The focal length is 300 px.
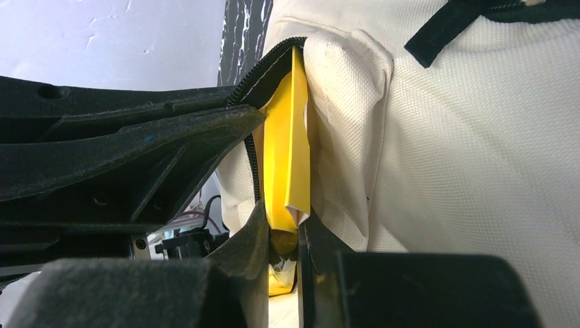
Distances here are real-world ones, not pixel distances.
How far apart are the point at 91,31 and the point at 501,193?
58.8 centimetres

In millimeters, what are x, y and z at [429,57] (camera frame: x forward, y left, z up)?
(114, -54, 43)

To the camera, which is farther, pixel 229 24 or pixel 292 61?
pixel 229 24

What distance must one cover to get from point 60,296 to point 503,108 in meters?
0.120

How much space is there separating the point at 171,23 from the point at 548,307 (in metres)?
0.585

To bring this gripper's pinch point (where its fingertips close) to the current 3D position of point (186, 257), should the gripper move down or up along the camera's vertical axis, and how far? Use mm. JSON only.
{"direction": "down", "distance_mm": 119}

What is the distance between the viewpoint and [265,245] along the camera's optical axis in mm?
89

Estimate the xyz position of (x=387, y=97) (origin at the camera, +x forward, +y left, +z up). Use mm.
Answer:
(131, -43, 31)

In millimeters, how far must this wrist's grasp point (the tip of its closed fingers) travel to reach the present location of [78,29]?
511

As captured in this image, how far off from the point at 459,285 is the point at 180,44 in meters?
0.599

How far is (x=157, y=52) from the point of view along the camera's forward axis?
0.534 meters

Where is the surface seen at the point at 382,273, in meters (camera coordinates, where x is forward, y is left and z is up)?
(0.033, -0.010, -0.012)

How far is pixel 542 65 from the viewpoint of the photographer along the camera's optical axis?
91 mm

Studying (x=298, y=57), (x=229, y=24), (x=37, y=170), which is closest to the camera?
(x=37, y=170)

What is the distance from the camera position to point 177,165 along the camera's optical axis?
141 millimetres

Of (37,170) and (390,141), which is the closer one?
(37,170)

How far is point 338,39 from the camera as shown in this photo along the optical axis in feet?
0.385

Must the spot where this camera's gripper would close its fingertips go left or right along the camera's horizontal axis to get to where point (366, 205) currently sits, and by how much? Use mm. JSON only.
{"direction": "right", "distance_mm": 43}

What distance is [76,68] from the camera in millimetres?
498

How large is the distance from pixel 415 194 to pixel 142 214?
12.7cm

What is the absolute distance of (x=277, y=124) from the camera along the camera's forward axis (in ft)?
0.413

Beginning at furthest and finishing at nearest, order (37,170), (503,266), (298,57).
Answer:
(298,57) → (37,170) → (503,266)

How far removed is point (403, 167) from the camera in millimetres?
127

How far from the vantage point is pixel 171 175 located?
0.146 meters

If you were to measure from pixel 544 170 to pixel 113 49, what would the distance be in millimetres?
596

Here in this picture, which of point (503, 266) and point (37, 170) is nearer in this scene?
point (503, 266)

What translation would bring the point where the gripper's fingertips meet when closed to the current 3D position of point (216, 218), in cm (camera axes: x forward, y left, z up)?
(38.0, 12.4, -7.4)
